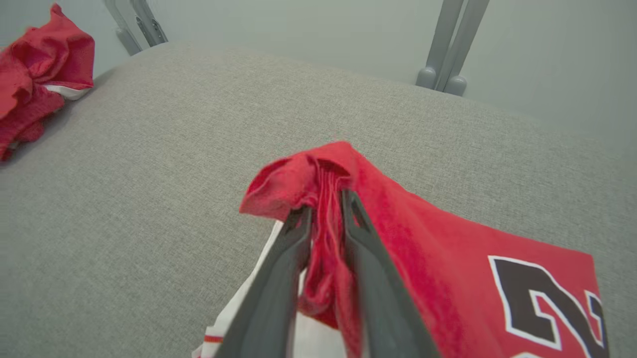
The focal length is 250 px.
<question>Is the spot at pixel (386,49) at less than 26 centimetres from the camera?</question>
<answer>no</answer>
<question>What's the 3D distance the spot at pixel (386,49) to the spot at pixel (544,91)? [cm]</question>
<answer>33.8</answer>
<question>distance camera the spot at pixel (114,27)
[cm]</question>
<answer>83.8</answer>
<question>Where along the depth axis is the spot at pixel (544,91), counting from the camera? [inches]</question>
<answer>19.0</answer>
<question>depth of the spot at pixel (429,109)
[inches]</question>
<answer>11.5</answer>
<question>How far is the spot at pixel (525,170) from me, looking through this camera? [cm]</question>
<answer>22.6</answer>
